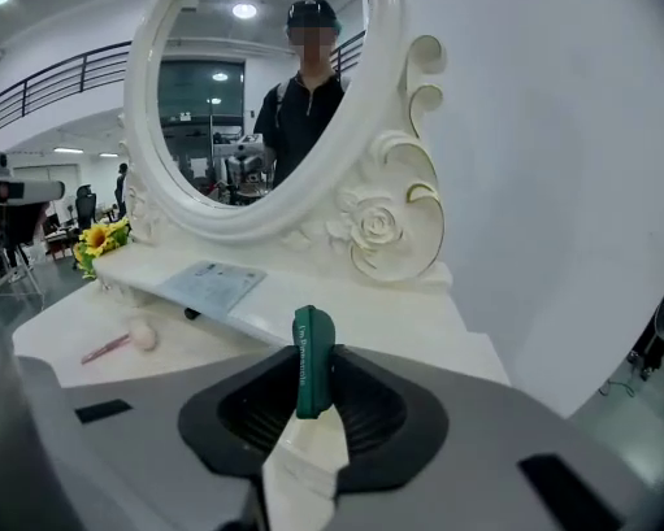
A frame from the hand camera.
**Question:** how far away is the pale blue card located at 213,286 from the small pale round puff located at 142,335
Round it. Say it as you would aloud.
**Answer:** Sixteen centimetres

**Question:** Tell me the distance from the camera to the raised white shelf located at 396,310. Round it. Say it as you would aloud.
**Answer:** Twenty-four centimetres

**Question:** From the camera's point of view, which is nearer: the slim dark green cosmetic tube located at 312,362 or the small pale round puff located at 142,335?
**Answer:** The slim dark green cosmetic tube

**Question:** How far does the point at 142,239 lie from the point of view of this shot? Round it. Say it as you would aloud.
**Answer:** Thirty-six centimetres

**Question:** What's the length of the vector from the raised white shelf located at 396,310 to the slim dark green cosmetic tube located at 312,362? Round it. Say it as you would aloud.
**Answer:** Seventeen centimetres

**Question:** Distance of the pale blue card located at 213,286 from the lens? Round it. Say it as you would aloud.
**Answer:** Twenty-five centimetres

